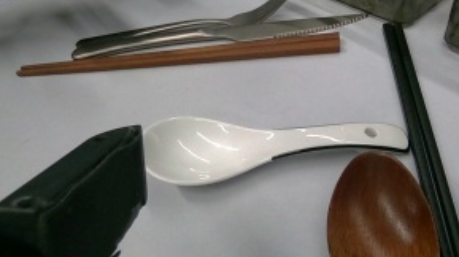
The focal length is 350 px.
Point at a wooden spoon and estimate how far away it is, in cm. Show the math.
Pixel: (380, 230)
Edges: (327, 226), (434, 226)
Size in pixels = 434 − 327 = 107 px
Real size ≈ 4.1 cm
Distance from the camera = focal length × real size ÷ size in pixels = 350 × 4.1 ÷ 107 = 13.4 cm
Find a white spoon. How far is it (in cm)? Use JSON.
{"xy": [200, 151], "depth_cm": 17.4}
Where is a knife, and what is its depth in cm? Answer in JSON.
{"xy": [275, 29], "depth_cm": 25.8}
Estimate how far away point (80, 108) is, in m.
0.23
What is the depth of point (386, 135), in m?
0.17
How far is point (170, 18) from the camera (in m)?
0.30
